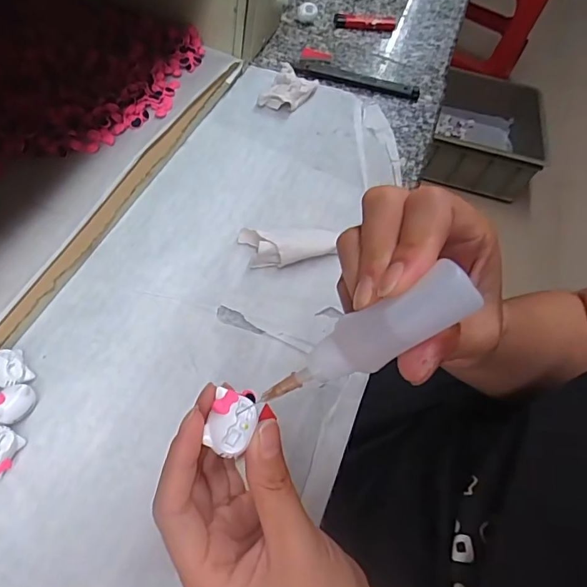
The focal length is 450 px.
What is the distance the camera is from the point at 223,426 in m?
0.189

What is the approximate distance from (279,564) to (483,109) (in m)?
2.381

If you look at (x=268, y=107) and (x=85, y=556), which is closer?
(x=85, y=556)

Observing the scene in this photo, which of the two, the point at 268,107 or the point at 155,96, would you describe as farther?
the point at 268,107

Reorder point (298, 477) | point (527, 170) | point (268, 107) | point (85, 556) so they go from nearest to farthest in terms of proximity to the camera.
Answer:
point (85, 556)
point (298, 477)
point (268, 107)
point (527, 170)

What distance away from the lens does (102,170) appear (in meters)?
0.358

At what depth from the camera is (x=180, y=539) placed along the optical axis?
17.8cm

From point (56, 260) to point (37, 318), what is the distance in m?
0.044

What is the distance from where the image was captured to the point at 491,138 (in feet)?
7.311

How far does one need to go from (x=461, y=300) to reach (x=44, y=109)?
38.7cm

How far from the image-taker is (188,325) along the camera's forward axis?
32.6 centimetres

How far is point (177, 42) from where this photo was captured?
44.6 cm

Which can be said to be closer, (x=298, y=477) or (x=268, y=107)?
(x=298, y=477)

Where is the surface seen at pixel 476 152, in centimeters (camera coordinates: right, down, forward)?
(65.2, -52.2, 173.6)

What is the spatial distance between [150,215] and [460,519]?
30.6 centimetres

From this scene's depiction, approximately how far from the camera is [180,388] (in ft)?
0.995

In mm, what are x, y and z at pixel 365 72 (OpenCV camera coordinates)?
(82, -264, 541)

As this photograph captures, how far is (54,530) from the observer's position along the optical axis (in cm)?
25.1

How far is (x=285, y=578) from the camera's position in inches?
7.22

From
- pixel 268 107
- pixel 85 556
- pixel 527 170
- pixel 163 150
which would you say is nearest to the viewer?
pixel 85 556

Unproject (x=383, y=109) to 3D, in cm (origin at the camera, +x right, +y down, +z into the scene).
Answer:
(9.7, -20.6, 51.2)

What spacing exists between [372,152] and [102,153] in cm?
26.5

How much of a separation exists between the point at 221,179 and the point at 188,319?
14.2 cm
